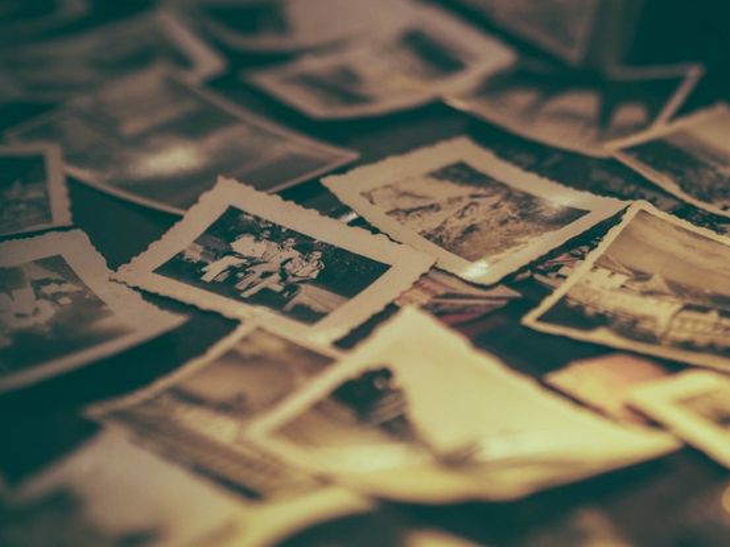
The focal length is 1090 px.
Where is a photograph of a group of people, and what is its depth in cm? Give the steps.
Position in the image: (272, 266)
Endpoints: (161, 266), (372, 282)
Apparent size = √((372 - 161)² + (282 - 266)²) = 212 px
Actual size ≈ 6.4 cm
Depth = focal length × actual size / apparent size = 1090 × 6.4 / 212 = 32.9 cm
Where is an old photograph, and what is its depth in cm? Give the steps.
Position in the image: (441, 423)
Endpoints: (259, 423), (675, 447)
Apparent size = √((675 - 259)² + (447 - 423)²) = 417 px
Actual size ≈ 10.6 cm
Depth = focal length × actual size / apparent size = 1090 × 10.6 / 417 = 27.7 cm
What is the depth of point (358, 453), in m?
0.272
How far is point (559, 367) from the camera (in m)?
0.296
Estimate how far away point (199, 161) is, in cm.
37.2
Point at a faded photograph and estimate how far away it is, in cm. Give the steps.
Position in the image: (173, 142)
Endpoints: (15, 128), (353, 157)
Apparent size = √((353 - 15)² + (157 - 128)²) = 339 px
Actual size ≈ 11.9 cm
Depth = focal length × actual size / apparent size = 1090 × 11.9 / 339 = 38.3 cm
